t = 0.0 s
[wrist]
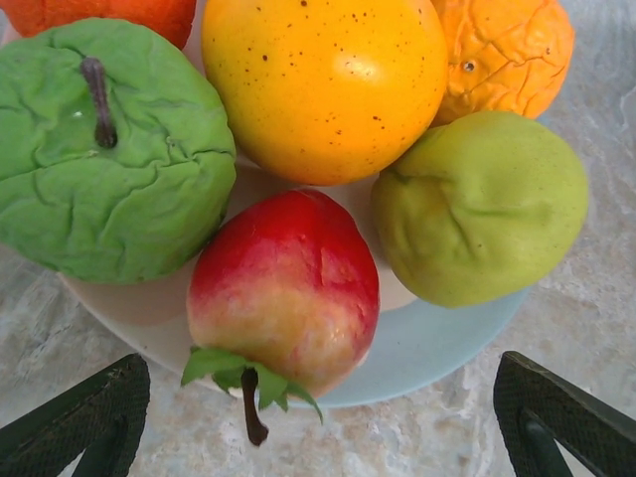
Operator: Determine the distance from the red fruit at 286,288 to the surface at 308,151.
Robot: about 0.042 metres
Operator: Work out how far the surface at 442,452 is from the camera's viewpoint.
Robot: about 0.164 metres
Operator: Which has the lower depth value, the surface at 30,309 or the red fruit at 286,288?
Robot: the red fruit at 286,288
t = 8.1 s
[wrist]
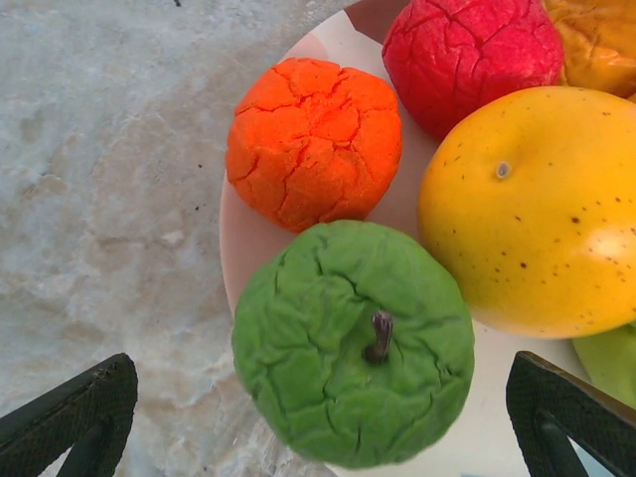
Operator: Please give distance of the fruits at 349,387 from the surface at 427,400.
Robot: about 0.020 metres
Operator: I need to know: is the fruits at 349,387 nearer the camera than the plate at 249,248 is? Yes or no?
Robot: yes
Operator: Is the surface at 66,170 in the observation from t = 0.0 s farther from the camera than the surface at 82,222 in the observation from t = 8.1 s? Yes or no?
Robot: no
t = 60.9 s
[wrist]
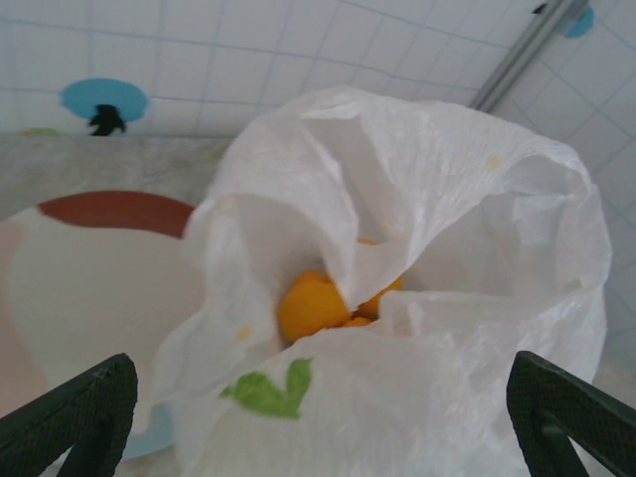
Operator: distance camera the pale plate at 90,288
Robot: about 0.333 metres
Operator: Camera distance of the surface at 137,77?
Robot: about 0.439 metres
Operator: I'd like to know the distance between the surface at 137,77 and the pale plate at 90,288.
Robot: about 0.251 metres
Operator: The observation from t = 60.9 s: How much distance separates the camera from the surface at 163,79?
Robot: about 0.454 metres
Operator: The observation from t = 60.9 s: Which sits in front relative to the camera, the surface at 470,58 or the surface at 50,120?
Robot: the surface at 50,120
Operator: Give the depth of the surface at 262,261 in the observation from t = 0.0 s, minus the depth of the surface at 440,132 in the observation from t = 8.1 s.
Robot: -0.055 metres
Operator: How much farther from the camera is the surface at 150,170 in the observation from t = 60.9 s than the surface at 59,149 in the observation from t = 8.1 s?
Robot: 0.277 metres
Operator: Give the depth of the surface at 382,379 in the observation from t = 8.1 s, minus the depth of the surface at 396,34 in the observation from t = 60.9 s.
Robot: -0.446 metres
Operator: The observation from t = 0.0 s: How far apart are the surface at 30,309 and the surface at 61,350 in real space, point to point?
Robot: about 0.018 metres
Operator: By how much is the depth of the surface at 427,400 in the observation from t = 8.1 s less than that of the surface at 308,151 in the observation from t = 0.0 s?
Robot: 0.022 metres
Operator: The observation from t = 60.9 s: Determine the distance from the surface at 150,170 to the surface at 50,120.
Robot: about 0.124 metres
